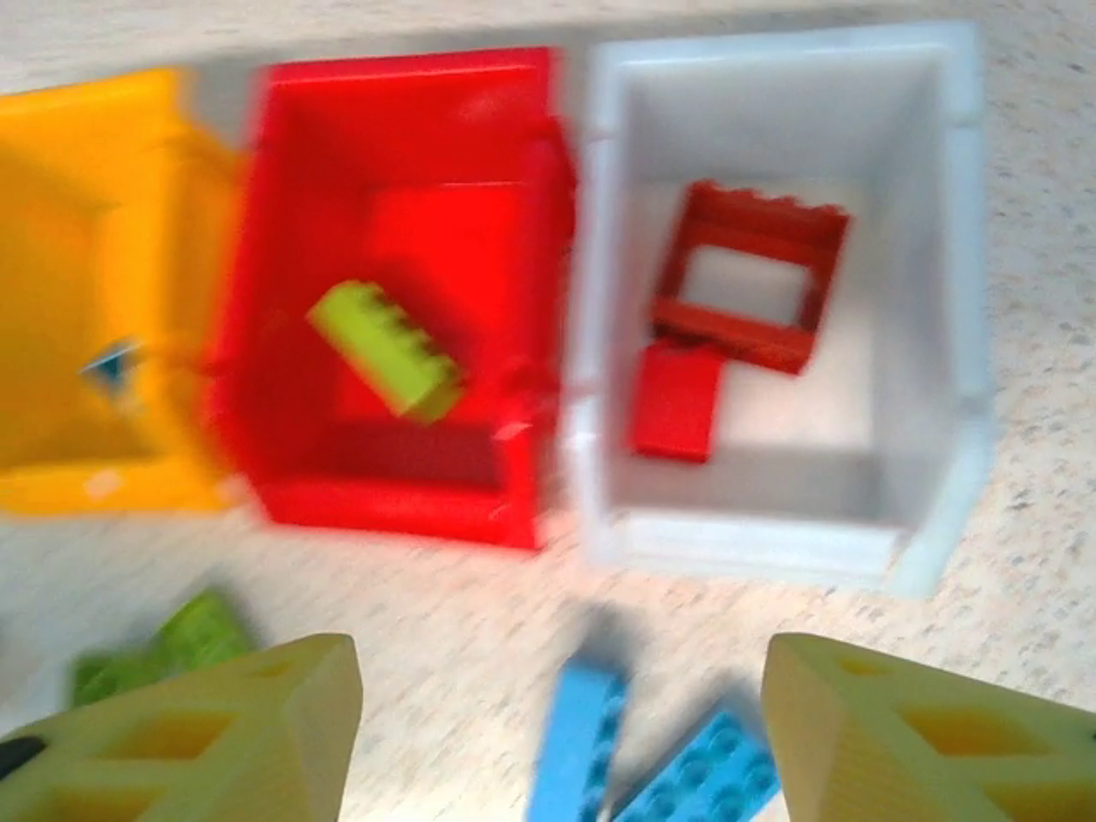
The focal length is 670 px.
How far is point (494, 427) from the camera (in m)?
0.295
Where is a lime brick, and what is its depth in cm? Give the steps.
Location: (386, 351)
Edge pixels: (331, 288), (446, 412)
Size in the image = √((446 - 331)² + (412 - 288)²) = 169 px
Actual size ≈ 7.2 cm
Depth = focal length × actual size / size in the image = 670 × 7.2 / 169 = 28.5 cm
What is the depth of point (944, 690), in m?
0.071
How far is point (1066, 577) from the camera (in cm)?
24.3
